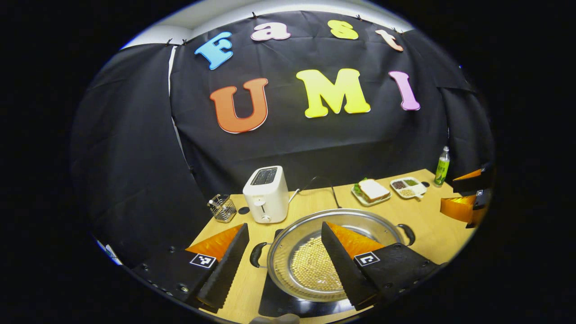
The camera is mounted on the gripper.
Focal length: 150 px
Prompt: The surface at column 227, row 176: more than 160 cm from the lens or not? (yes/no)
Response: no

